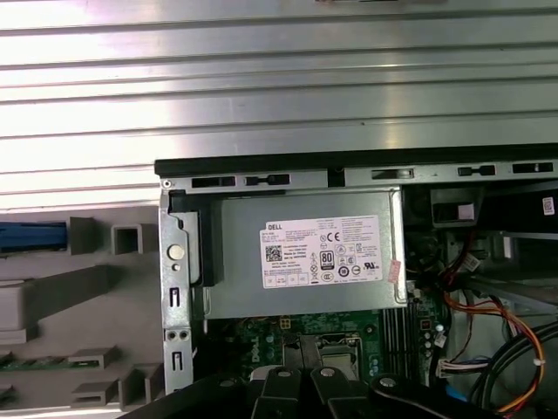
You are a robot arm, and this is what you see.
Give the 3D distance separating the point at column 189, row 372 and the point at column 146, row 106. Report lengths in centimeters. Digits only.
29.3
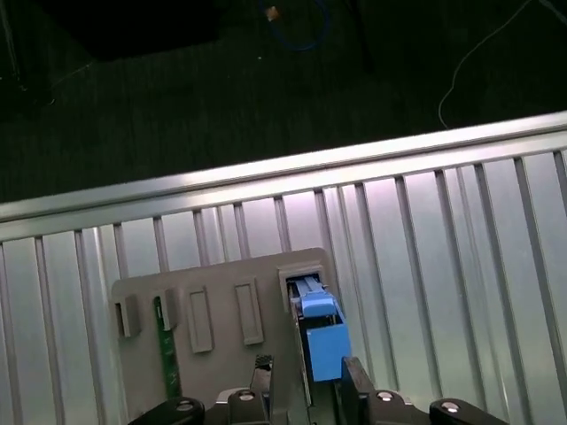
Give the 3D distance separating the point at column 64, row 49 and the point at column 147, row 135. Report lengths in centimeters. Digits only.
41.0
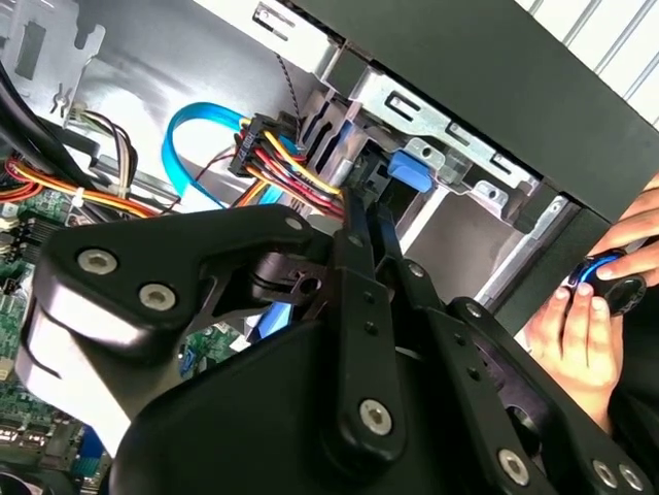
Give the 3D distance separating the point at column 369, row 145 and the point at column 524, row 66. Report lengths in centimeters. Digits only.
6.0
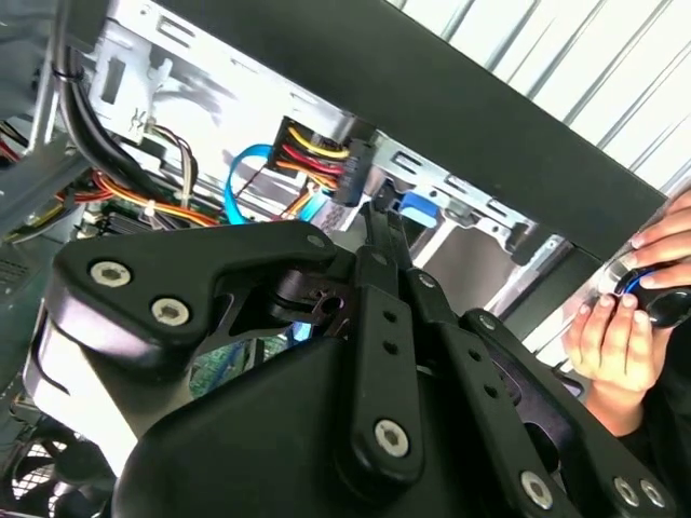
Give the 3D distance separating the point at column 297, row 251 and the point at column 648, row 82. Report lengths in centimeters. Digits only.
34.5
